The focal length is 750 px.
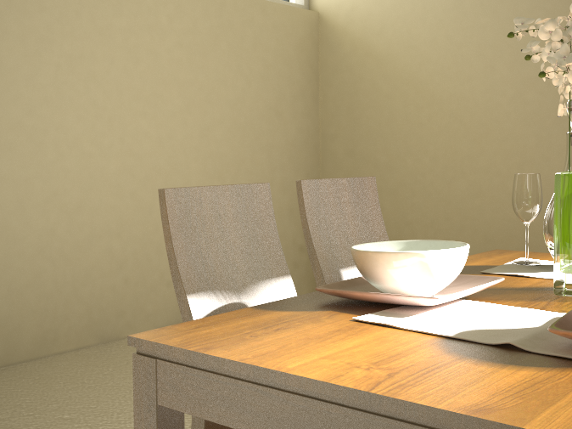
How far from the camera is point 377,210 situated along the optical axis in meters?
2.24

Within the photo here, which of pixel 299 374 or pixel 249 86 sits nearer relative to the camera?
pixel 299 374

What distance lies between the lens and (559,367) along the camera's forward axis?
104 cm

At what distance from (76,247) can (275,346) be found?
3280 millimetres

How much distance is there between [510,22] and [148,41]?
233cm

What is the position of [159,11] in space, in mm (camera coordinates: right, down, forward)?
(-783, -1260, 4611)

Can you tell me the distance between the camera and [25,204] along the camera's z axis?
396 centimetres

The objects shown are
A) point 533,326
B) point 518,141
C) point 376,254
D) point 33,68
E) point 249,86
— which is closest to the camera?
point 533,326

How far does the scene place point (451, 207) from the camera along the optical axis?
17.2 ft

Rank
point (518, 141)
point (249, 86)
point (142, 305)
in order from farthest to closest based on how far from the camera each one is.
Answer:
1. point (249, 86)
2. point (518, 141)
3. point (142, 305)

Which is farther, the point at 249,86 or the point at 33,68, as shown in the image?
the point at 249,86

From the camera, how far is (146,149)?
4580 mm

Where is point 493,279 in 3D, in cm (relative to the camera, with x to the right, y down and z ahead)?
(42, 13, 154)

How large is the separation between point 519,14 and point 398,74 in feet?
3.13

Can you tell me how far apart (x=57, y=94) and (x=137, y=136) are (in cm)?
60

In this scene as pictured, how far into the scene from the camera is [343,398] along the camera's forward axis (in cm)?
96

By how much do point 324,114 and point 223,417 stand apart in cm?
491

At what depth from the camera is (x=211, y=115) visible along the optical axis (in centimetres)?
500

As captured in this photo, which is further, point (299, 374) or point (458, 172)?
point (458, 172)

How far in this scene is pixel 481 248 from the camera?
5.13m

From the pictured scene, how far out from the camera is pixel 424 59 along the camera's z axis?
17.4 ft

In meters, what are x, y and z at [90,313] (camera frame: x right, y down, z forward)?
(-1.12, 0.56, 4.32)

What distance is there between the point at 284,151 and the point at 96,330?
2.00m
